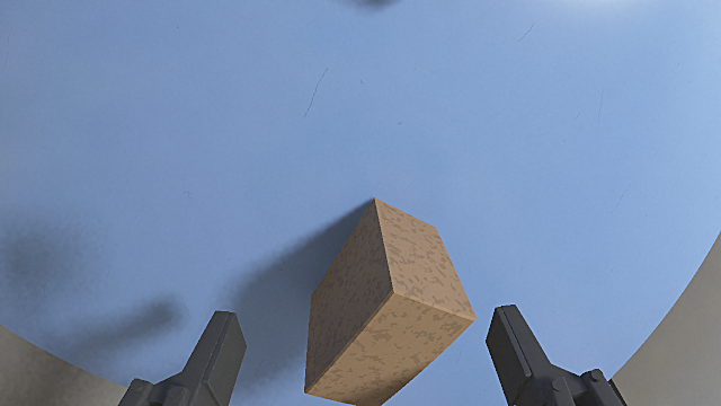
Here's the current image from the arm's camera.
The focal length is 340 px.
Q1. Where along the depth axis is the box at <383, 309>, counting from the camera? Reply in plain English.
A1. That's 3.9 in.

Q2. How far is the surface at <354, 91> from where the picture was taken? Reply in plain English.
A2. I'd say 5.0 in.

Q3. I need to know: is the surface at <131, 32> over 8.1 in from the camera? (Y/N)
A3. N

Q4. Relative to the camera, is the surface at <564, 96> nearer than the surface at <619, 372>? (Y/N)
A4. Y

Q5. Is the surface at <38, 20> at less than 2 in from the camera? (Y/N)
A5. N

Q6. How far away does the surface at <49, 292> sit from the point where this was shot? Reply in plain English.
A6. 6.7 in.

